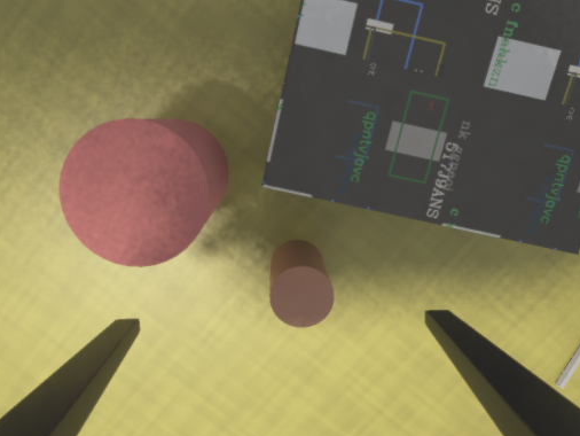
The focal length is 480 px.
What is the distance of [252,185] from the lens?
0.592 ft

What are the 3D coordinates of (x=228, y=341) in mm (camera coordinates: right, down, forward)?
(-25, 50, 193)

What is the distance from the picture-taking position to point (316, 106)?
139mm

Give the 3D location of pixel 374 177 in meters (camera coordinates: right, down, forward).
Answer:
(0.025, -0.012, 0.143)

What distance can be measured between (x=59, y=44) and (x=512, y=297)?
195 mm

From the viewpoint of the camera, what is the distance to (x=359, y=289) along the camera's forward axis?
0.623 ft

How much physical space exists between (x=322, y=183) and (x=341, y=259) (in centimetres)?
5.3

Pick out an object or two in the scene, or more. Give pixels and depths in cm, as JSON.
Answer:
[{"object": "cylinder", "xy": [299, 285], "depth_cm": 15.3}]

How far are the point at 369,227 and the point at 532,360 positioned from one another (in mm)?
87

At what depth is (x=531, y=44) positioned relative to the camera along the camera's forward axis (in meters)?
0.137

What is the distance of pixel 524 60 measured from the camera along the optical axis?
13.8 centimetres

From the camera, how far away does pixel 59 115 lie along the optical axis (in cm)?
17.3

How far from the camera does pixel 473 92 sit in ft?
0.457

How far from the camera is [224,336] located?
192mm

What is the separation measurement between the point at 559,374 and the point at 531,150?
108 mm
